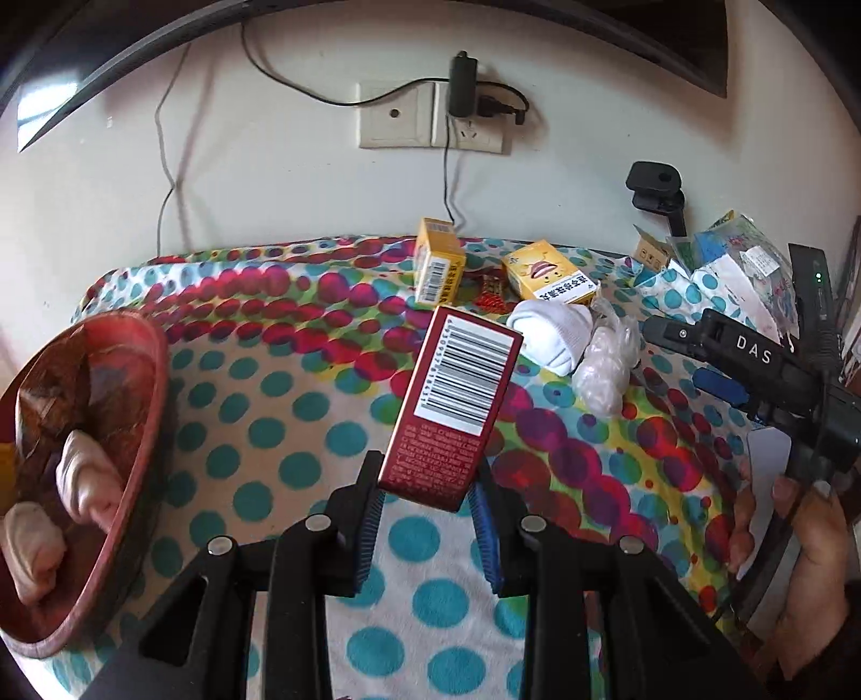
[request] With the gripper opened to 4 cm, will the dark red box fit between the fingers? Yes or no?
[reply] yes
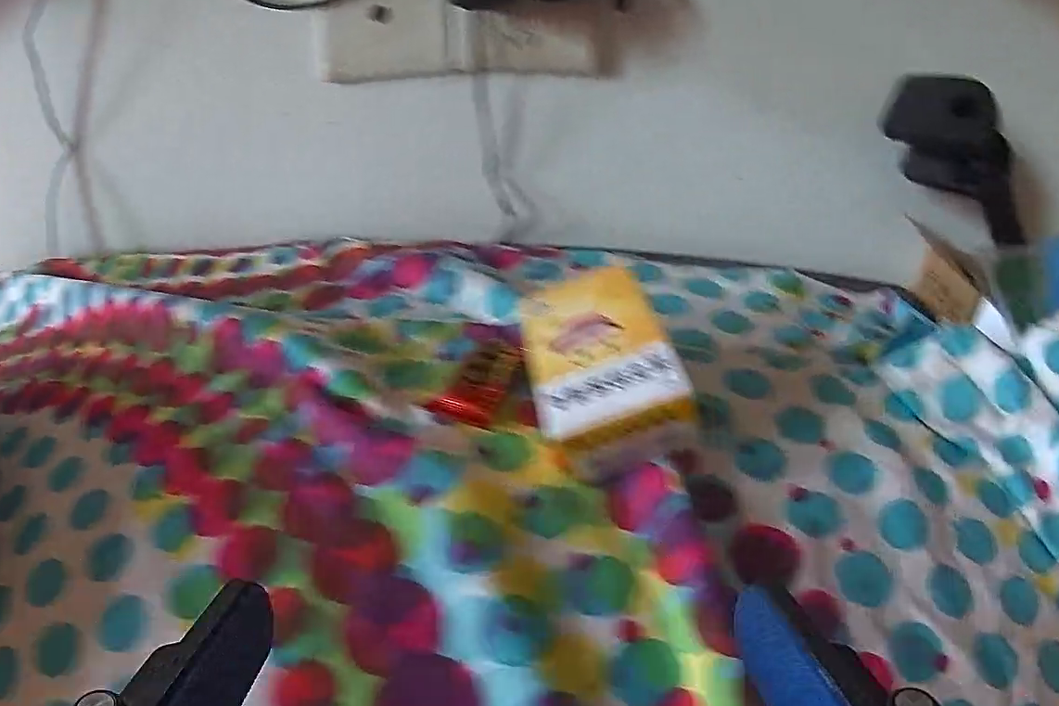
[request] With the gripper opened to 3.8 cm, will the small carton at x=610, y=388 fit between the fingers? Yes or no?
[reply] no
